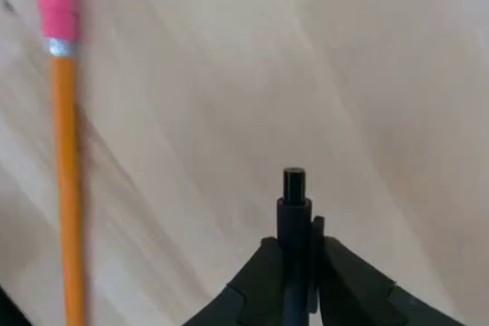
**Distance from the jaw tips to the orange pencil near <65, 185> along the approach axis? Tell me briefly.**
Looks like 5.1 centimeters.

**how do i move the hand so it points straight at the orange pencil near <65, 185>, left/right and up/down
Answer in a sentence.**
Shift 9.8 centimeters to the left and 0.4 centimeters up.

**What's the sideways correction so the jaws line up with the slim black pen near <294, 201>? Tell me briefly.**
0.3 centimeters to the left.

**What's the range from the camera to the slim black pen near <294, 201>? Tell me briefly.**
Looks like 9.6 centimeters.

